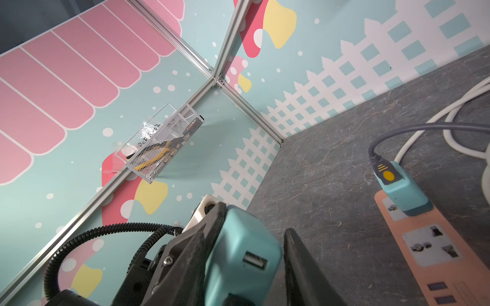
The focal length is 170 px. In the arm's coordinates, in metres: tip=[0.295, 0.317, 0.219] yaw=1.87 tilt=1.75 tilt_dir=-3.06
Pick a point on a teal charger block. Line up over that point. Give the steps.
Teal charger block: pixel (404, 191)
Going straight down, the gripper lands at: (242, 245)
Error right in the picture ~ 0.106 m
Error up in the picture ~ 0.088 m
Picture right, in the arm's axes = (cos(yaw), sin(yaw)) = (cos(1.87), sin(1.87)) = (-0.295, 0.956)
Picture up, in the arm's axes = (-sin(yaw), cos(yaw)) = (-0.956, -0.295)
Move = error right * picture right + error up * picture up = 0.106 * (-0.295, 0.956) + 0.088 * (-0.956, -0.295) = (-0.115, 0.075) m
New position = tip + move = (0.295, 0.317) + (-0.115, 0.075) = (0.180, 0.392) m
Length of the move = sqrt((-0.115)**2 + 0.075**2) = 0.137 m
Lined up to begin with (within 0.02 m)? 0.137 >= 0.02, so no
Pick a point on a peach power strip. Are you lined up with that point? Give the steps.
Peach power strip: pixel (424, 234)
Going straight down, the gripper lands at: (242, 245)
Error right in the picture ~ 0.087 m
Error up in the picture ~ 0.077 m
Picture right, in the arm's axes = (cos(yaw), sin(yaw)) = (cos(1.87), sin(1.87)) = (-0.295, 0.956)
Picture up, in the arm's axes = (-sin(yaw), cos(yaw)) = (-0.956, -0.295)
Move = error right * picture right + error up * picture up = 0.087 * (-0.295, 0.956) + 0.077 * (-0.956, -0.295) = (-0.099, 0.060) m
New position = tip + move = (0.295, 0.317) + (-0.099, 0.060) = (0.196, 0.377) m
Length of the move = sqrt((-0.099)**2 + 0.060**2) = 0.116 m
Lined up (within 0.02 m)? 0.116 >= 0.02, so no
